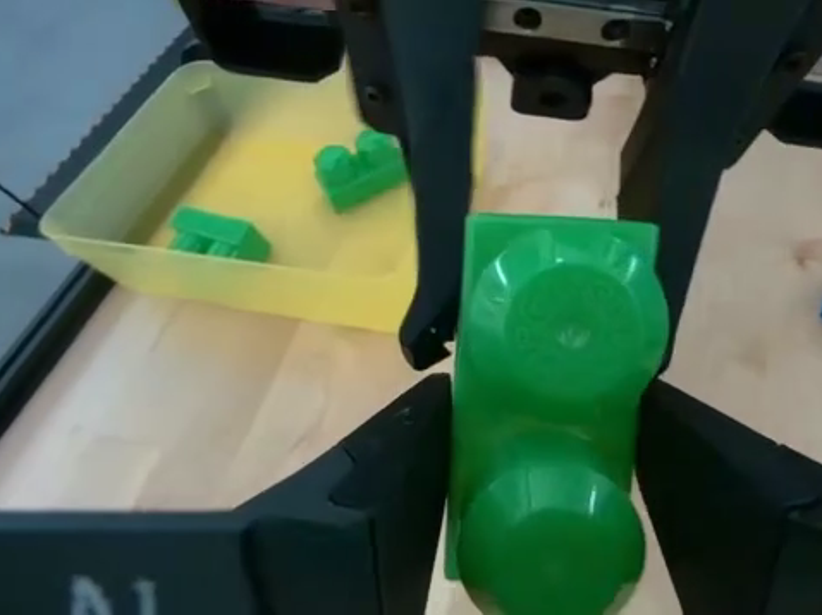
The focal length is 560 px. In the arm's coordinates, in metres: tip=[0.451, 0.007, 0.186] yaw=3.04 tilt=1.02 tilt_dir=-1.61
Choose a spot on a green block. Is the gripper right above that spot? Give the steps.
Green block: pixel (561, 337)
Spot straight below the gripper: (539, 409)
Gap right in the image ≈ 0.004 m
Gap up in the image ≈ -0.005 m (measured parallel to the ground, though from here the point appears above the landing spot)
Image right, in the arm's axes = (cos(yaw), sin(yaw)) = (cos(3.04), sin(3.04)) = (-0.995, 0.101)
Image up, in the arm's axes = (-sin(yaw), cos(yaw)) = (-0.101, -0.995)
Move = gap right × image right + gap up × image up = 0.004 × (-0.995, 0.101) + (-0.005) × (-0.101, -0.995) = (-0.003, 0.005) m
Target = tip + move = (0.451, 0.007) + (-0.003, 0.005) = (0.448, 0.012) m
Distance to move = √((-0.003)² + 0.005²) = 0.006 m
Lined up (within 0.02 m)? 0.006 < 0.02, so yes
